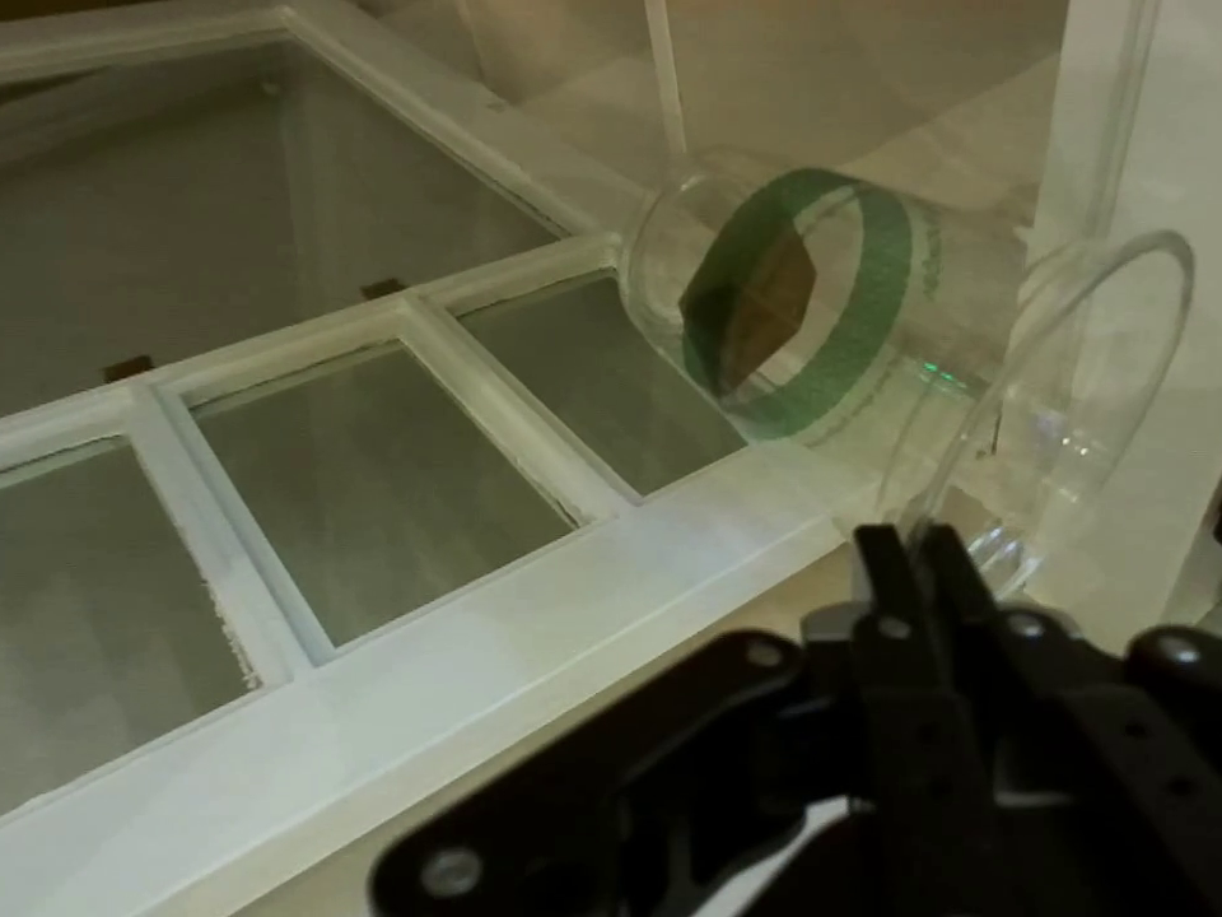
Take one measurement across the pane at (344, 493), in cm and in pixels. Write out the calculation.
Actual size ≈ 10.0 cm
Edge pixels: (270, 538), (468, 419)
Size in the image = √((468 − 270)² + (538 − 419)²) = 231 px
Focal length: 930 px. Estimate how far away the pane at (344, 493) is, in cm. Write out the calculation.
Depth = focal length × actual size ÷ size in the image = 930 × 10.0 ÷ 231 = 40.3 cm
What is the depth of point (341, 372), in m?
0.465
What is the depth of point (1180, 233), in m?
0.274
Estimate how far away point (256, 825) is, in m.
0.270
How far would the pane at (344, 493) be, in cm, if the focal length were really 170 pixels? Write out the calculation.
Depth = focal length × actual size ÷ size in the image = 170 × 10.0 ÷ 231 = 7.4 cm
